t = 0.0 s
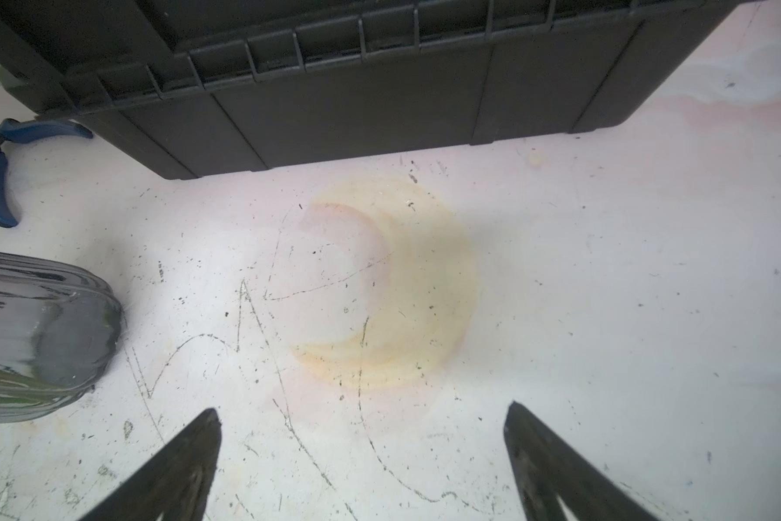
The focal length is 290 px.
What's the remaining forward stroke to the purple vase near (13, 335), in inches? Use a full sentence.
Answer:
Depth-wise, along the approach, the purple vase near (13, 335) lies in front of the fingers by 2.7 in.
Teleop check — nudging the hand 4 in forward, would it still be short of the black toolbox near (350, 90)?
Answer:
Yes.
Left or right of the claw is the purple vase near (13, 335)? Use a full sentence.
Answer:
In the photo, the purple vase near (13, 335) is found to the left of the gripper.
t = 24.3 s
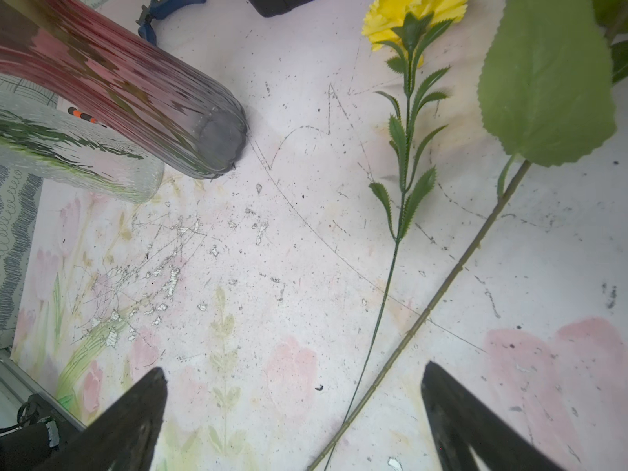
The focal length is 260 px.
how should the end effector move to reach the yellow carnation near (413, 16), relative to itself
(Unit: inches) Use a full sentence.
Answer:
The end effector reaches the yellow carnation near (413, 16) with its fingertips after moving 3.4 in right, 5.2 in up and 6.9 in forward.
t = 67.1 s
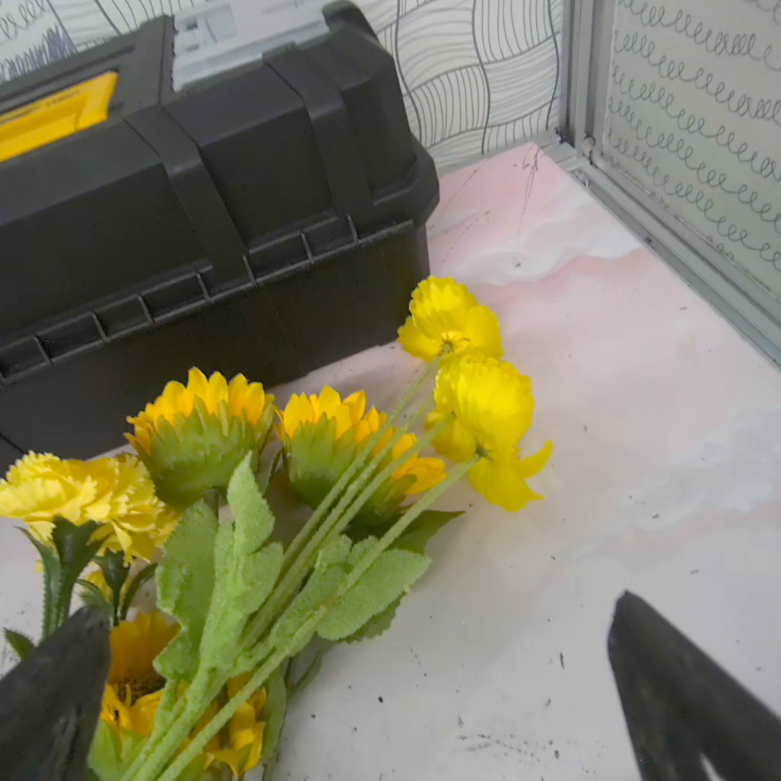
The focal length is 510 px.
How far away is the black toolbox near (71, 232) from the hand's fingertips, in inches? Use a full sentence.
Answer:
The Euclidean distance from the gripper fingertips to the black toolbox near (71, 232) is 8.8 in.
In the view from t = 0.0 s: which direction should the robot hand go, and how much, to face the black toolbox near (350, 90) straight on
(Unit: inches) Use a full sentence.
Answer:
Lining the jaws up with the black toolbox near (350, 90) requires a translation of 0.2 in left and 3.6 in up.
